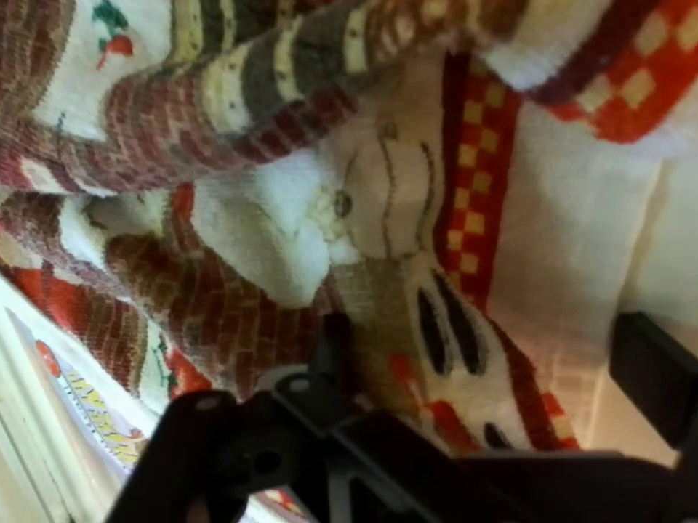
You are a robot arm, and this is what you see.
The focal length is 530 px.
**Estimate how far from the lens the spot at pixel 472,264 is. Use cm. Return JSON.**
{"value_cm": 16.2}

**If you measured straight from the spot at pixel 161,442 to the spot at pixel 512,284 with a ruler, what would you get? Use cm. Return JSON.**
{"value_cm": 10.9}

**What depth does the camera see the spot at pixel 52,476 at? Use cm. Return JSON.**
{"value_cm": 43.7}

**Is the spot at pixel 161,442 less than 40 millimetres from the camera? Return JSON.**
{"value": false}

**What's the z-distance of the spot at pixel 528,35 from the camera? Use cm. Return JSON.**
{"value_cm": 10.5}

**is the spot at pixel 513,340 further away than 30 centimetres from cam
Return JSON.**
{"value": false}

